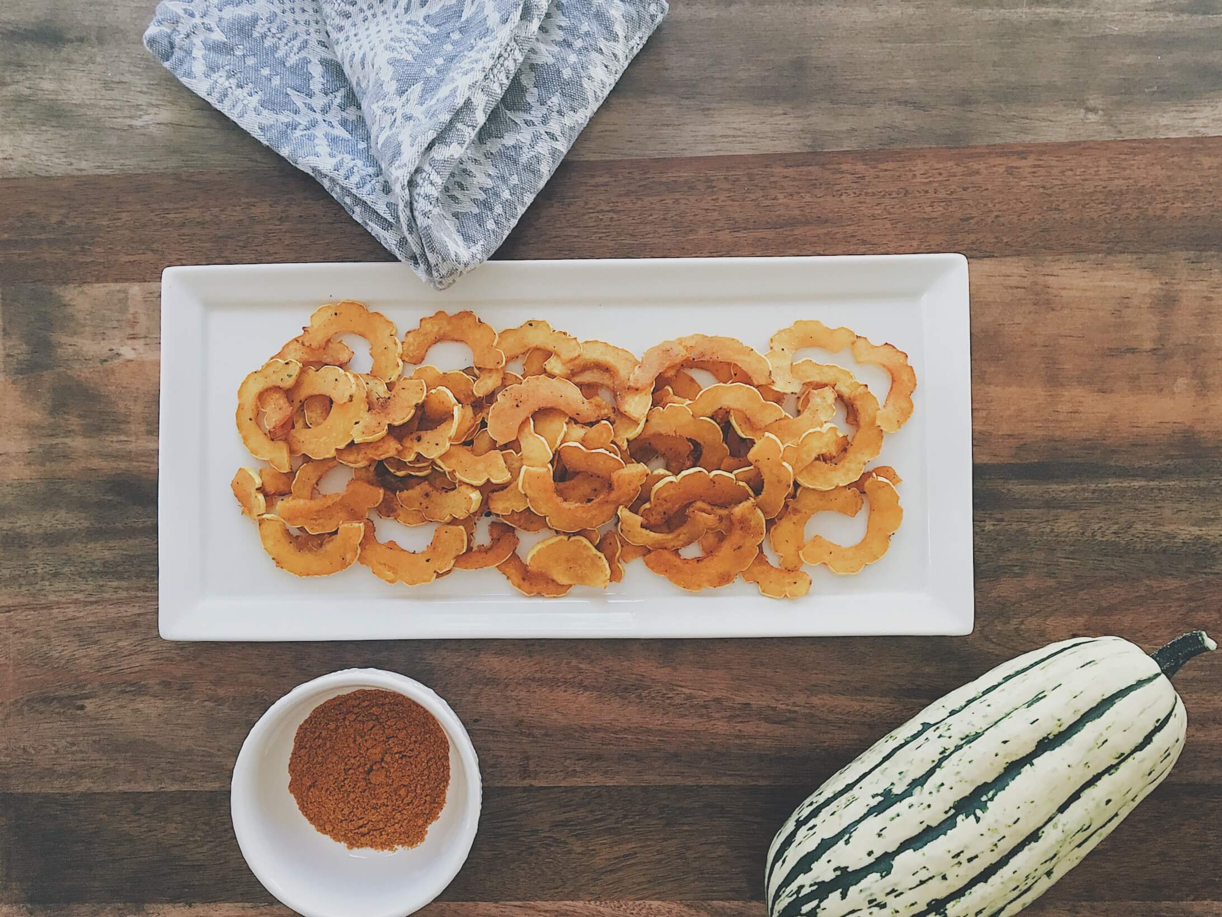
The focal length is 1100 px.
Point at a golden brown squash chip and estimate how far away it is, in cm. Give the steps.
Location: (579, 510)
Edge pixels: (527, 499), (639, 490)
Size in the image = √((639 − 527)² + (499 − 490)²) = 112 px
Actual size ≈ 4.7 cm
Distance = focal length × actual size / size in the image = 1100 × 4.7 / 112 = 46.2 cm
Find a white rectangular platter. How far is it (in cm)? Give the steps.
Location: (586, 309)
Edge pixels: (164, 456), (971, 432)
Size in the image = √((971 − 164)² + (456 − 432)²) = 807 px
Actual size ≈ 35.7 cm
Distance = focal length × actual size / size in the image = 1100 × 35.7 / 807 = 48.7 cm
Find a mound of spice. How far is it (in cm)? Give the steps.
Location: (370, 769)
Edge pixels: (301, 724), (439, 814)
Size in the image = √((439 − 301)² + (814 − 724)²) = 165 px
Actual size ≈ 7.1 cm
Distance = focal length × actual size / size in the image = 1100 × 7.1 / 165 = 47.3 cm
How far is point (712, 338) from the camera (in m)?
0.48
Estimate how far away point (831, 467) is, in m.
0.47
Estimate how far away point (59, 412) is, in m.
0.50
